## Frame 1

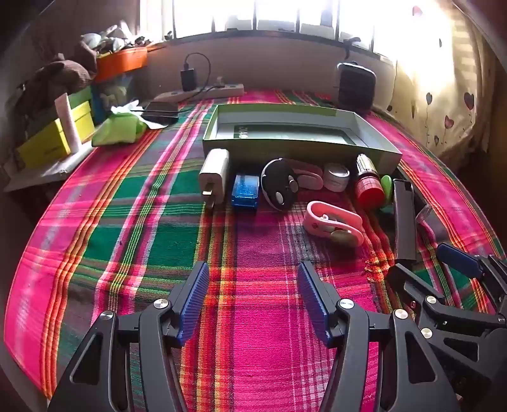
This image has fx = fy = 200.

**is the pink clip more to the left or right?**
Right

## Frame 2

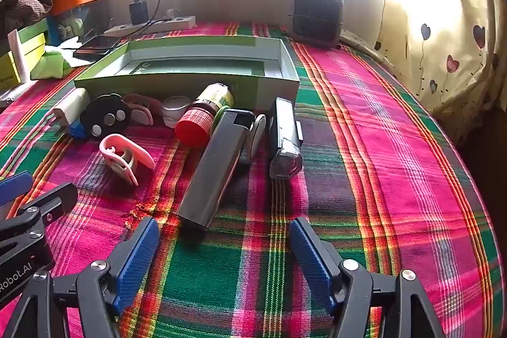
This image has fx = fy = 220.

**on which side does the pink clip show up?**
Left

